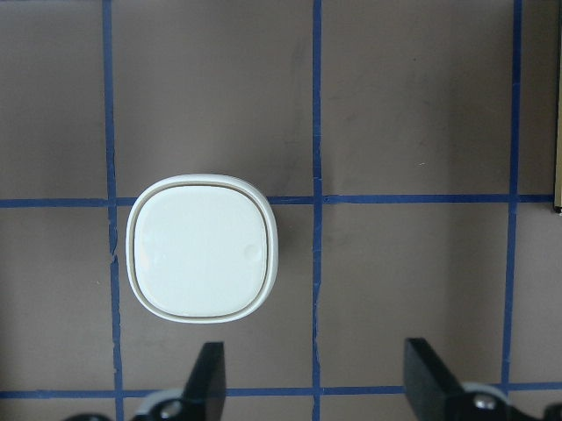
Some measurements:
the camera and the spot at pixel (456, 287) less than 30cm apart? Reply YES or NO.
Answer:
NO
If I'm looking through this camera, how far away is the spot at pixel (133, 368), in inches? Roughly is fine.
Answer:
~20in
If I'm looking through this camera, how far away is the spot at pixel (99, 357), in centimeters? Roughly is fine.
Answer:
~49cm
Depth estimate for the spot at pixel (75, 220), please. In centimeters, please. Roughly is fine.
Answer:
~48cm
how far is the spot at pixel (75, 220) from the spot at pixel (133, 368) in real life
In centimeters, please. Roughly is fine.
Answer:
~19cm
